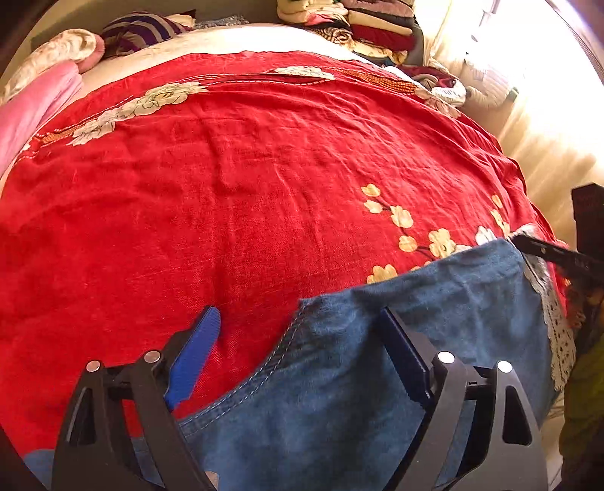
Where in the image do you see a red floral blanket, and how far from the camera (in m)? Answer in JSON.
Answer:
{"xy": [245, 181], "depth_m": 0.153}

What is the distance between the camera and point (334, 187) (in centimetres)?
16.5

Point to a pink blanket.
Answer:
(34, 110)

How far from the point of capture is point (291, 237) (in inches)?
5.37

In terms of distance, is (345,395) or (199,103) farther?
(199,103)

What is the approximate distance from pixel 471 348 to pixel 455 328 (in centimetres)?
1.8

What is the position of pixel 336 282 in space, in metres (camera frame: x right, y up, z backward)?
(0.020, -0.019, -0.126)

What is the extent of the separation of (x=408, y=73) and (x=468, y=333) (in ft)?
5.57

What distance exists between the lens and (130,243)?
0.375ft

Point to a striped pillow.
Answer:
(139, 30)

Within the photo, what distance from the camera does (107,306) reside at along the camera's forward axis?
3.68 inches

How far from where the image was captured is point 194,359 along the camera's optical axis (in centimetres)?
7.7

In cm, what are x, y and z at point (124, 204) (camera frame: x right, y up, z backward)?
(-12.3, 3.0, -12.5)

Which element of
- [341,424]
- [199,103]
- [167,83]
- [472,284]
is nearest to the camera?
[341,424]

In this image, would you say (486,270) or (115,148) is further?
(115,148)

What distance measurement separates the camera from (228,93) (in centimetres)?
21.4

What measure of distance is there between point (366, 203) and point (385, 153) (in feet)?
0.28

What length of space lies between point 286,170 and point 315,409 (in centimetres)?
15.2

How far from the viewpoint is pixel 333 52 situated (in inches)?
19.75

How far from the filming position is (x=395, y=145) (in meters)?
0.22
